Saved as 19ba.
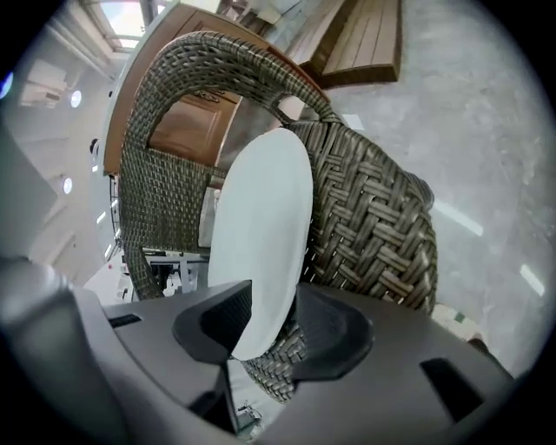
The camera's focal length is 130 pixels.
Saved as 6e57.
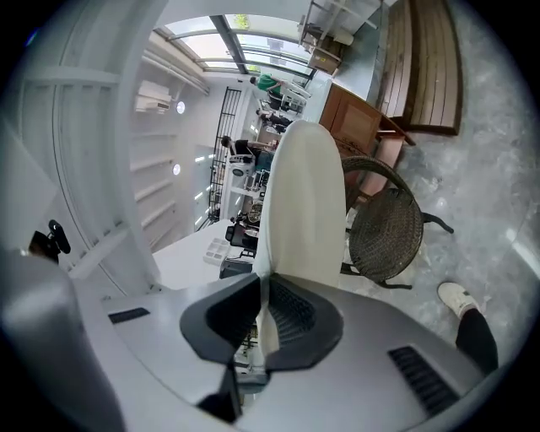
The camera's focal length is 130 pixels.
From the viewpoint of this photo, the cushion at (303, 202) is 11.8 cm away.
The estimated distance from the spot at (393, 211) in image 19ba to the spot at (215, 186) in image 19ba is 36.8 cm.
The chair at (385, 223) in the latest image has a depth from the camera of 45.0 cm.
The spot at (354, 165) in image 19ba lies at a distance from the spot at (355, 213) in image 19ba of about 3.2 cm.
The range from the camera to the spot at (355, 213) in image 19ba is 7.4 cm.
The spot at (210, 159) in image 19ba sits 37.3 cm from the camera.
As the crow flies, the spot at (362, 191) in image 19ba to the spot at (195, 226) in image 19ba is 39.4 cm.
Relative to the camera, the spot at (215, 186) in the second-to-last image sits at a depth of 33.0 cm.
